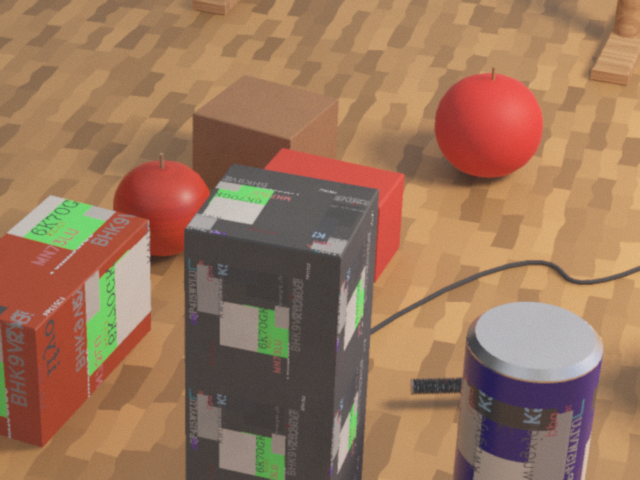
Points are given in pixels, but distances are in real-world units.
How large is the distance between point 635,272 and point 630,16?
1.164ft

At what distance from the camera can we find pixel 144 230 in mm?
982

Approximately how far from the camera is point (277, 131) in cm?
113.5

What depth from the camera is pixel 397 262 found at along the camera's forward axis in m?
1.102

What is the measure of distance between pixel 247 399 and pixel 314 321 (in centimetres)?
5.7

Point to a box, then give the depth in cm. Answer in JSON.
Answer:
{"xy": [67, 310], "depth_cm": 91.2}

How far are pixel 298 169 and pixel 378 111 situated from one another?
0.717 ft

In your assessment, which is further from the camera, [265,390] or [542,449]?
[542,449]

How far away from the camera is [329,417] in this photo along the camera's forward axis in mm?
756

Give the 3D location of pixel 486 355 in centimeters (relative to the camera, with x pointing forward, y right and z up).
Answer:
(80.2, 7.9, -5.5)

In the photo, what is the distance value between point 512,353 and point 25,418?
27.9 cm

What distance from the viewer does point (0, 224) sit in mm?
1126

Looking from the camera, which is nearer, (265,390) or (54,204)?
(265,390)

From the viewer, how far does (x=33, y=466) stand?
909mm

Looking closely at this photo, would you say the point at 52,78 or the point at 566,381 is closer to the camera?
the point at 566,381

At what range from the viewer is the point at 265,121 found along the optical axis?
3.762ft

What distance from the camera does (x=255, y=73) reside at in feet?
4.399

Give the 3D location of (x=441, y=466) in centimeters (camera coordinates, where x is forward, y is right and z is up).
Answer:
(92.2, 6.6, -12.3)
